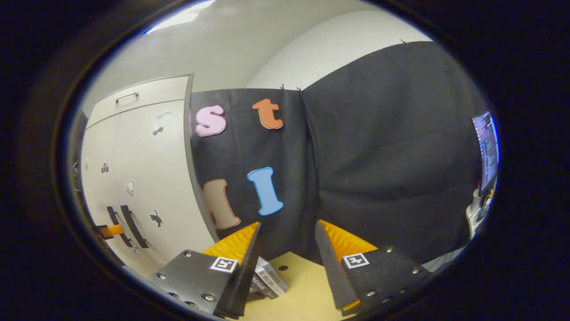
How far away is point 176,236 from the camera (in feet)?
0.815

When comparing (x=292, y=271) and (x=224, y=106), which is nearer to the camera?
(x=292, y=271)

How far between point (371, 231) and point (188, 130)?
109.9 centimetres

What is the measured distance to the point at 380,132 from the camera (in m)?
0.649

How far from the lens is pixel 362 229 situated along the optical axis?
0.758m

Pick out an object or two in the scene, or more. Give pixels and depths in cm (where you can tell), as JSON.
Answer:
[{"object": "small flat packet", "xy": [269, 278]}, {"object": "cabinet", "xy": [147, 178]}, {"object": "black cloth wall", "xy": [378, 156], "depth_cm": 67.7}, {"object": "lit screen", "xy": [487, 147]}, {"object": "pale wooden floor", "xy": [307, 294]}]

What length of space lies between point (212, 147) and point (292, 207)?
25.60 inches

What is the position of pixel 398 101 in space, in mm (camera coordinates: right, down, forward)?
(607, -381, 521)

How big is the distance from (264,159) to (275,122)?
1.027 feet

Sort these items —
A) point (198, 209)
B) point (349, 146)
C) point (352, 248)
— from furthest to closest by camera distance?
1. point (349, 146)
2. point (198, 209)
3. point (352, 248)

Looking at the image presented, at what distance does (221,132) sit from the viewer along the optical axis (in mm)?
785

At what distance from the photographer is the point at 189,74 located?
356mm

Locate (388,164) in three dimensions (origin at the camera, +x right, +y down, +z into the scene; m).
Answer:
(0.557, 0.003, 0.635)

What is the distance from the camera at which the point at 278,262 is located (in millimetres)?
743

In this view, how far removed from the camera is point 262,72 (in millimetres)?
1891

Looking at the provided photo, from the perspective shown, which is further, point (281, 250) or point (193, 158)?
point (281, 250)

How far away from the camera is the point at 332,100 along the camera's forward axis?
0.870 metres

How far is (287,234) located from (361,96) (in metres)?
1.120
